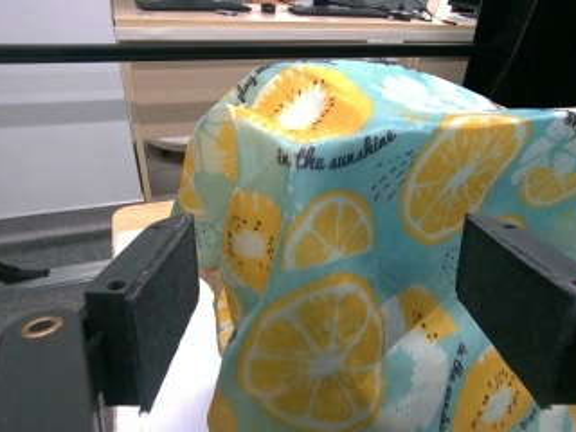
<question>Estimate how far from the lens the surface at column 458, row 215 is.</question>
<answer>The depth is 5.5 inches.</answer>
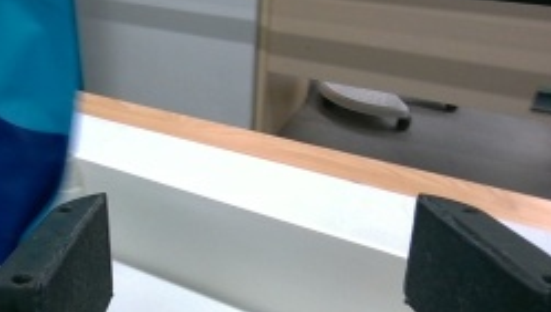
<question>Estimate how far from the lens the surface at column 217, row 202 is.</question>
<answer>The depth is 12.3 inches.</answer>
